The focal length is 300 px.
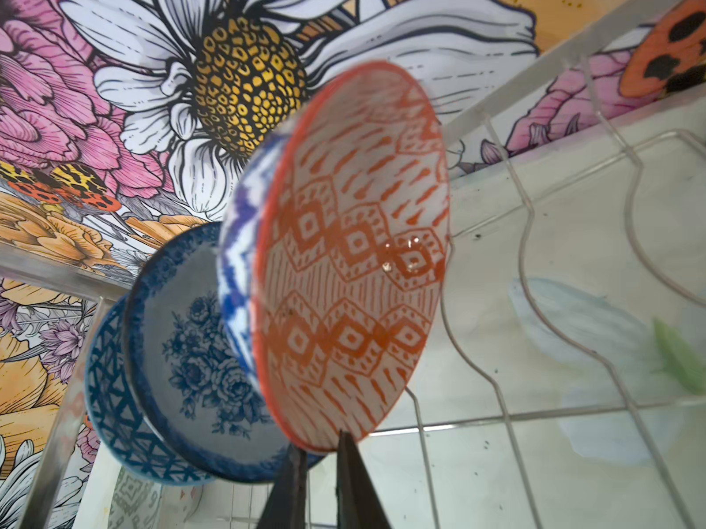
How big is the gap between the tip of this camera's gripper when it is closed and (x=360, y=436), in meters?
0.020

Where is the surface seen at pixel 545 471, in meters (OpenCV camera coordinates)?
(0.086, 0.087, 0.139)

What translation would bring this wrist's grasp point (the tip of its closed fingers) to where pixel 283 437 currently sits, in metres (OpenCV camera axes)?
(-0.021, 0.022, 0.043)

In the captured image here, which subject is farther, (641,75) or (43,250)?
(43,250)

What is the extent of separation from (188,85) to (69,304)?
637 mm

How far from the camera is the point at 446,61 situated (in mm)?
176

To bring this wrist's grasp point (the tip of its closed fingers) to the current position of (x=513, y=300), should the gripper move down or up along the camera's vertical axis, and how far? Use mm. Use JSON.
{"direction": "up", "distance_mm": 36}

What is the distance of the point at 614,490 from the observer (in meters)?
0.126

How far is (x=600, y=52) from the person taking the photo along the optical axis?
0.560ft

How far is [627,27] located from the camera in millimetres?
161

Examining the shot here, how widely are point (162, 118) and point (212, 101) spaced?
50mm

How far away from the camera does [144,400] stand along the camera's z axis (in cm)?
9.6

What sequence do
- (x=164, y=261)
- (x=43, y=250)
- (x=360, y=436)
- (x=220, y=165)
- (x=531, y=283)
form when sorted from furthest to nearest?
(x=43, y=250) → (x=220, y=165) → (x=531, y=283) → (x=164, y=261) → (x=360, y=436)

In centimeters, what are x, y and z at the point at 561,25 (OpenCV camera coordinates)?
(9.8, -10.7, 16.1)

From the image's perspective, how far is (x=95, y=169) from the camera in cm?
27.9

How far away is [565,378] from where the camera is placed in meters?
0.149

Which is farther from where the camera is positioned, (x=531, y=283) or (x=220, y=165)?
(x=220, y=165)

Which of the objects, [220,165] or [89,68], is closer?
[89,68]

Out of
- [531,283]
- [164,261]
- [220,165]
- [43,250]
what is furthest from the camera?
[43,250]

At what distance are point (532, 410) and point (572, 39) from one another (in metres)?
0.168

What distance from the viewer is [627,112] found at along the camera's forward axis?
198 millimetres

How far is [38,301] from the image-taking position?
520 millimetres

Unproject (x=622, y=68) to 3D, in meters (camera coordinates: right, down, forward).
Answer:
(0.139, -0.096, 0.177)

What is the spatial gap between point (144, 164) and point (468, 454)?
0.334 metres

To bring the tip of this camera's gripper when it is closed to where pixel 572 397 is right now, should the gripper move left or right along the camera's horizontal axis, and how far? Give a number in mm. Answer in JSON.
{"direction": "right", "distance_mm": 111}

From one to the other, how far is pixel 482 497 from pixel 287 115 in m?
0.242

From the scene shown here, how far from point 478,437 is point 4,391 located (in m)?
0.773
